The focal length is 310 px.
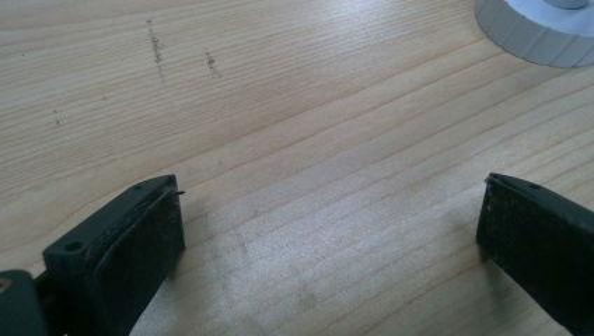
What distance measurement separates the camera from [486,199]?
0.081 metres

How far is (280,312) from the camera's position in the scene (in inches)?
3.41

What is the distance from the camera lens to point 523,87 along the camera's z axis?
0.402ft

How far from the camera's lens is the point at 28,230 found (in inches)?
3.86

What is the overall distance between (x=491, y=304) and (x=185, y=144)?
11.1 centimetres

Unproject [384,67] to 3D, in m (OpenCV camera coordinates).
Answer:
(0.037, -0.042, 0.128)

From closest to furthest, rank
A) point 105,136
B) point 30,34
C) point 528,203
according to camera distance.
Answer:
1. point 528,203
2. point 105,136
3. point 30,34

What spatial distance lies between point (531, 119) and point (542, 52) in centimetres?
3.3

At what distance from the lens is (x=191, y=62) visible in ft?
0.427

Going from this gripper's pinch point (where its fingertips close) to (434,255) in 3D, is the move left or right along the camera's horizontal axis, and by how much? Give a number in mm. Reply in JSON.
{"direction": "right", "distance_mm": 33}

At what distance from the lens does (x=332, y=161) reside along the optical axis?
10.8 cm

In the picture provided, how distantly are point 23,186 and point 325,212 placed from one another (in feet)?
0.345

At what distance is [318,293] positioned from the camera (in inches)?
3.49

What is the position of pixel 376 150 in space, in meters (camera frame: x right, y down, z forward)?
(0.028, -0.006, 0.110)

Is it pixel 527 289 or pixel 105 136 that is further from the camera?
pixel 105 136

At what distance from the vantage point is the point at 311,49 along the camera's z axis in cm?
13.3

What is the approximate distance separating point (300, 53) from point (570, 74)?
113mm

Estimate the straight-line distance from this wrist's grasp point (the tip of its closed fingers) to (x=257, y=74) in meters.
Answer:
0.055

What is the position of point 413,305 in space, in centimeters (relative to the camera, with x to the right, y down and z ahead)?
(3.4, 4.0, 8.7)

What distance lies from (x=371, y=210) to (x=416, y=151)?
29 millimetres

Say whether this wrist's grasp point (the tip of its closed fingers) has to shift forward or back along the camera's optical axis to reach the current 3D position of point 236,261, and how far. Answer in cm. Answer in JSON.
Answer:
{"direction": "back", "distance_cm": 2.0}

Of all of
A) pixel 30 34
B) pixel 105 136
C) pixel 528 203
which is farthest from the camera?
pixel 30 34

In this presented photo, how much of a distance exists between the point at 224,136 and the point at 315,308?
0.219ft

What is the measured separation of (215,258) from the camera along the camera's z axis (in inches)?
3.68

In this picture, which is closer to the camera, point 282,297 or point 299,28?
point 282,297

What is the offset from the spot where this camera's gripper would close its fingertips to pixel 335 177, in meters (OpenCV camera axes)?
(0.004, -0.004, -0.008)

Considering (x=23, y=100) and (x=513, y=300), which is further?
(x=23, y=100)
